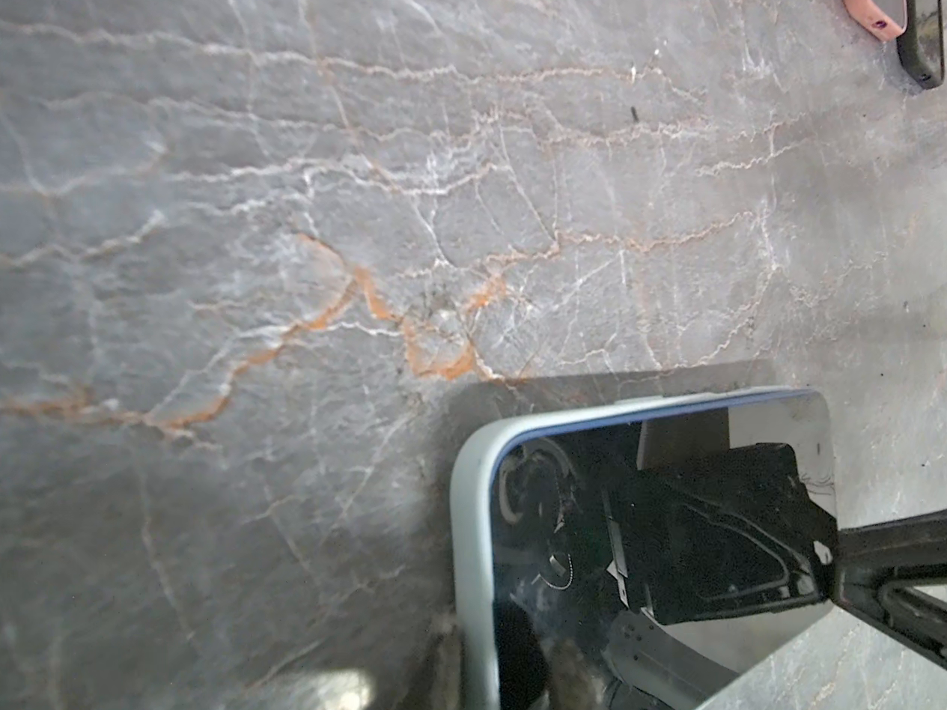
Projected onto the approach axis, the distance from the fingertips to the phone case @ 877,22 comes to 26.5 centimeters.
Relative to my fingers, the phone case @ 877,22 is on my right.
